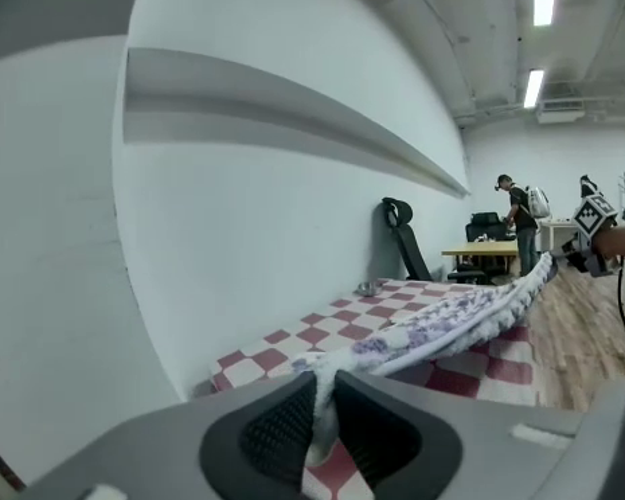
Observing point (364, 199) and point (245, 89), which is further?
point (364, 199)

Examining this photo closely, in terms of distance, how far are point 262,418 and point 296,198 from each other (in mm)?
694

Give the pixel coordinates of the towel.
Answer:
(457,319)

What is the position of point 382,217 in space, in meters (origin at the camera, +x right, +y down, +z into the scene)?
(0.398, -0.193, 1.121)

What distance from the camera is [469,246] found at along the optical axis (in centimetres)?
160.4

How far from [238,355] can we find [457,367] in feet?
1.596

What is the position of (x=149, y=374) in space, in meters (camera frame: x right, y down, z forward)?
(-0.263, 0.190, 0.237)

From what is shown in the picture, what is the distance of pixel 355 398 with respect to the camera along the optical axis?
0.075 m

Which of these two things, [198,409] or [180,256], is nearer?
[198,409]

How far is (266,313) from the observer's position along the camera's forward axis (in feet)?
1.961

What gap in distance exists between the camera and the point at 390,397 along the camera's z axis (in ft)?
0.216

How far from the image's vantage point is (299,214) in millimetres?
712

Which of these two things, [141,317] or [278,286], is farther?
[278,286]

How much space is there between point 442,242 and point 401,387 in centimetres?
250.9

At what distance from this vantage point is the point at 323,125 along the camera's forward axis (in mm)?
797

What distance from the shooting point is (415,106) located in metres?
1.313

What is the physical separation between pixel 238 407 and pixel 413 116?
1.723 m

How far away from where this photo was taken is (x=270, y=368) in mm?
385
